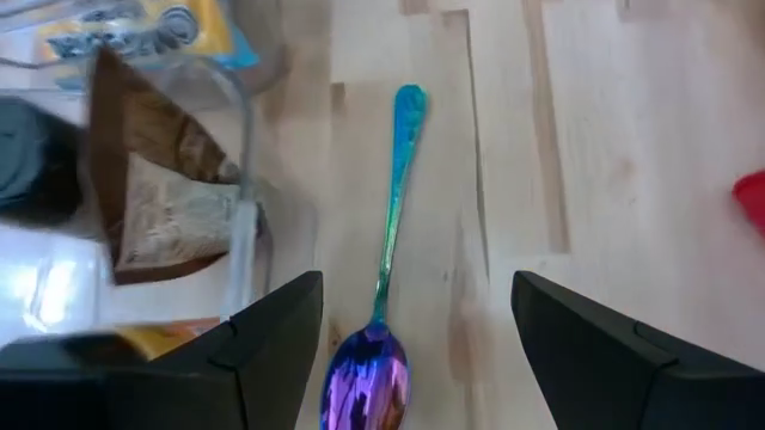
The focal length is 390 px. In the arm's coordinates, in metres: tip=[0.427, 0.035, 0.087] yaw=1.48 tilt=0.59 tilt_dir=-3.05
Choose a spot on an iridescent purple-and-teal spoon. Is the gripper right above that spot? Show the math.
Iridescent purple-and-teal spoon: at (385, 275)
Going straight down, the gripper lands at: (428, 297)
Offset right in the image ≈ -0.023 m
Offset up in the image ≈ 0.011 m
Image right, in the arm's axes = (cos(yaw), sin(yaw)) = (cos(1.48), sin(1.48)) = (0.091, 0.996)
Image up, in the arm's axes = (-sin(yaw), cos(yaw)) = (-0.996, 0.091)
Move = offset right * image right + offset up * image up = -0.023 * (0.091, 0.996) + 0.011 * (-0.996, 0.091) = (-0.013, -0.022) m
Goal = tip + move = (0.427, 0.035) + (-0.013, -0.022) = (0.414, 0.013) m
Distance to move = sqrt((-0.013)^2 + (-0.022)^2) = 0.026 m
Lined up (within 0.02 m)? 0.026 >= 0.02, so no
